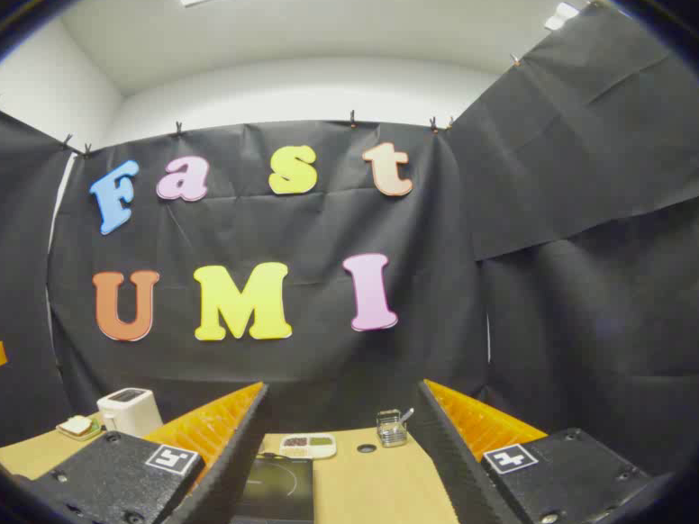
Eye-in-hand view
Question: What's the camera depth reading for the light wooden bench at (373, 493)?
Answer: 16.4 inches

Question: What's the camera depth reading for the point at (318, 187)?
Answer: 46.7 inches

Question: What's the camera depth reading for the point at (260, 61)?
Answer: 61.6 inches

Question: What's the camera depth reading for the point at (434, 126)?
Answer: 52.5 inches

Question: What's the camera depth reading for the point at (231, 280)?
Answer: 40.3 inches

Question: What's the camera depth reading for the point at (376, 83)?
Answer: 61.4 inches

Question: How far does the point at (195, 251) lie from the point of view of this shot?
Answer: 40.3 inches

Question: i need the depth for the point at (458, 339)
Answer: 38.7 inches

